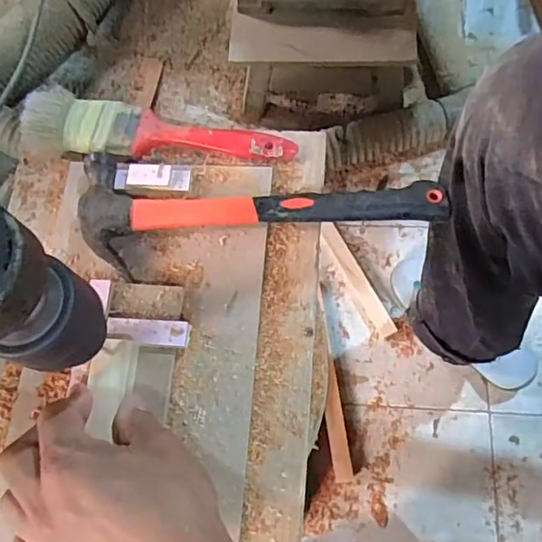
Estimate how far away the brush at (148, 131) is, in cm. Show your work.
Edge pixels: (20, 129), (293, 141)
Real span parallel to the image plane: about 21.6 cm
Span in pixels = sqrt((293 - 20)^2 + (141 - 129)^2) = 273 px
Focal length: about 550 px
Distance from the camera = focal length * real span / span in pixels = 550 * 21.6 / 273 = 43.5 cm
